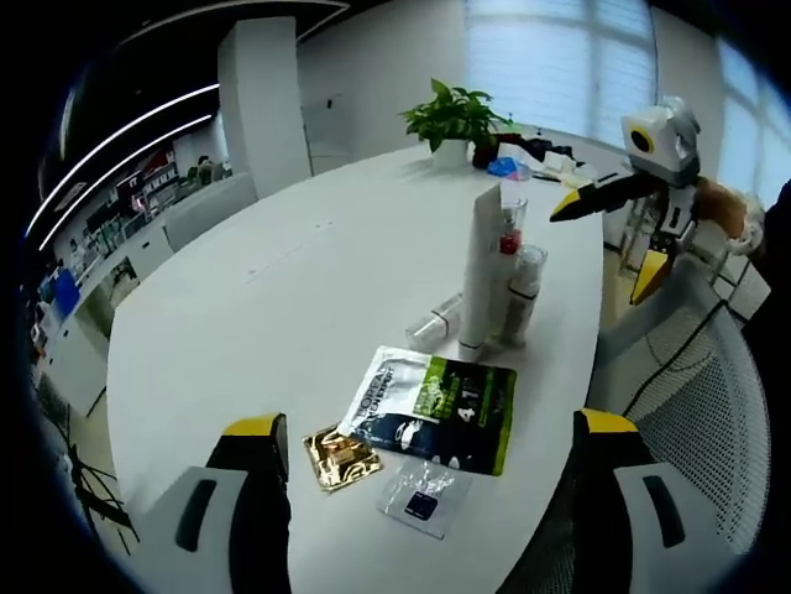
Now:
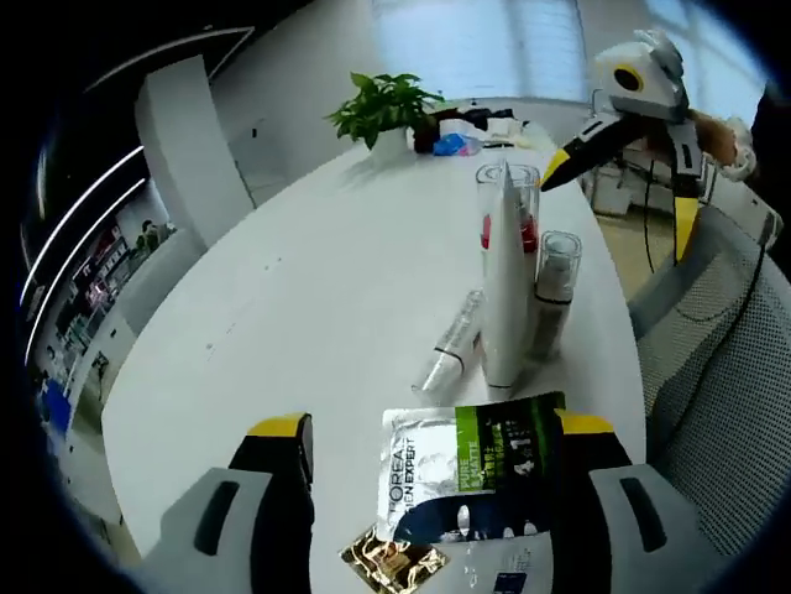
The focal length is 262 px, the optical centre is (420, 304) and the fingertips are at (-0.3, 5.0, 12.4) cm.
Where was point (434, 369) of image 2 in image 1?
[427, 325]
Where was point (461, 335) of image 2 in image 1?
[454, 308]
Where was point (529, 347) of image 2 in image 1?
[500, 331]
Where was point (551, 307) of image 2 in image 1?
[519, 299]
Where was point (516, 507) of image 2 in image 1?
[450, 440]
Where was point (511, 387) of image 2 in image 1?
[475, 351]
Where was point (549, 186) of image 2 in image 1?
[559, 218]
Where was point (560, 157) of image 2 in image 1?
[572, 197]
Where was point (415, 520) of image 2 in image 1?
[372, 425]
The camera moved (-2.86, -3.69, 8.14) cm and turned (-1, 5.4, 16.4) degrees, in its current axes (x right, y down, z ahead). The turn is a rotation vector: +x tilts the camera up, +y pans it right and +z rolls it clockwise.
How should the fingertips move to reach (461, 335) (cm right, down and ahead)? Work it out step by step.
In image 1: (454, 308)
Lens distortion: small
With the camera's turn undone = (454, 308) rotated by (1, -5.4, -16.4) degrees = (429, 297)
Disparity in y = 297 − 335 = -38 px
Pixels from centre = 297 − 304 = -7 px
Depth = (focal length × move down − pixels from centre × move ahead) / disparity = (262 × (-3.69) − (-7) × 8.14) / (-38) = (-966.78 − (-56.98)) / (-38) = -909.8 / (-38) = 23.9 cm
Right of the camera = (x − centre x) × depth / focal length = (461 − 420) × 23.9 / 262 = 3.7 cm
Down from the camera = (y − centre y) × depth / focal length = (335 − 304) × 23.9 / 262 = 2.8 cm
From the fingertips = (right, down, depth) − fingertips = (3.7, 2.8, 23.9) − (-0.3, 5.0, 12.4) = (4.0, -2.2, 11.5) cm
Between the fingers? no
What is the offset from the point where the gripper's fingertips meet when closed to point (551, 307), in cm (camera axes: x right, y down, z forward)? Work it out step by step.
In image 1: (519, 299)
Lens distortion: too large to triangulate
Depth by eye ≈ 17.2 cm
Right of the camera ≈ 9.5 cm
Down from the camera ≈ 0.2 cm
From the fingertips = (right, down, depth) − fingertips = (9.5, 0.2, 17.2) − (-0.3, 5.0, 12.4) = (9.8, -4.8, 4.8) cm
Between the fingers? no
